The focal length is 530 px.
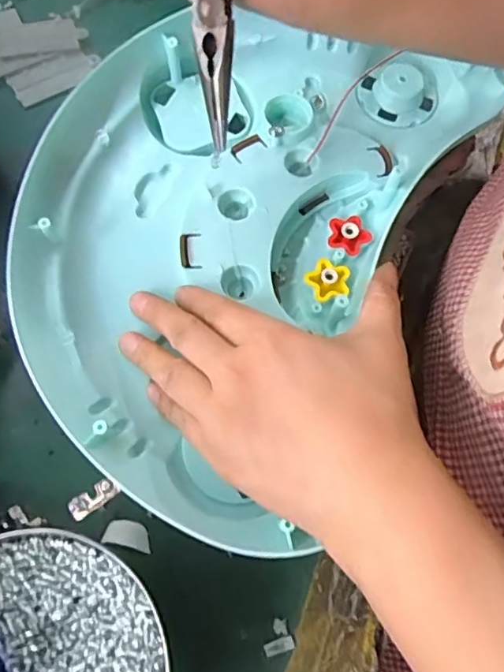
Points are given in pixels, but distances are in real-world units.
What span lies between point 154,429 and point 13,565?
8.6 centimetres

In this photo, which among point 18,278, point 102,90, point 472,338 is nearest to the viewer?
point 472,338

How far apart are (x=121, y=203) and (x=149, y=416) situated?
128 mm

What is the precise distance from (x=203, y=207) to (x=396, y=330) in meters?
0.139

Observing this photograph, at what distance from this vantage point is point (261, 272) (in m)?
0.300

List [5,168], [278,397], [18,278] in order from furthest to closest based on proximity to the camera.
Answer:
[5,168], [18,278], [278,397]

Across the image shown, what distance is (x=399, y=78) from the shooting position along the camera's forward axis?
1.095 ft

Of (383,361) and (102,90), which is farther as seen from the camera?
(102,90)

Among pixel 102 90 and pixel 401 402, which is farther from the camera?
pixel 102 90

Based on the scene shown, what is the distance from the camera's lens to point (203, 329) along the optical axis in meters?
0.256

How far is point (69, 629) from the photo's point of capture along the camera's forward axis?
0.245 m

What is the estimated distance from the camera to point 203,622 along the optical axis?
0.280m

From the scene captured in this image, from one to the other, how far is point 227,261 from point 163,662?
19.5 centimetres

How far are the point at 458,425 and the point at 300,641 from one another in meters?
0.137

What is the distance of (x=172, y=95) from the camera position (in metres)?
0.341

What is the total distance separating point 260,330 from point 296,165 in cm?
14.5

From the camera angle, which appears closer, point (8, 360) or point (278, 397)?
point (278, 397)

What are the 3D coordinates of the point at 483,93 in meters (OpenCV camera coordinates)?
(0.145, -0.152, 0.324)

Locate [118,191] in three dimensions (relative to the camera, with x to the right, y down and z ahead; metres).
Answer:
(-0.079, -0.086, 0.311)

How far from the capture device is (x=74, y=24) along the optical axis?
0.405m

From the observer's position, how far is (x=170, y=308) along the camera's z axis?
0.898 feet

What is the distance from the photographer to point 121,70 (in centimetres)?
31.1

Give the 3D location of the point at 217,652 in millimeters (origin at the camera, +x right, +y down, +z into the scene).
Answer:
(-17, 158, 276)
